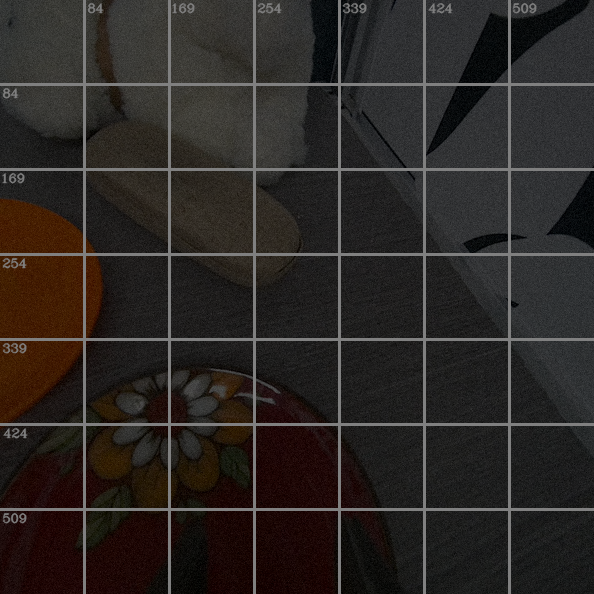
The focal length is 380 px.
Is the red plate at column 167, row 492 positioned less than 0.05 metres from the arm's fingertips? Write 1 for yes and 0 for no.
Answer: 0
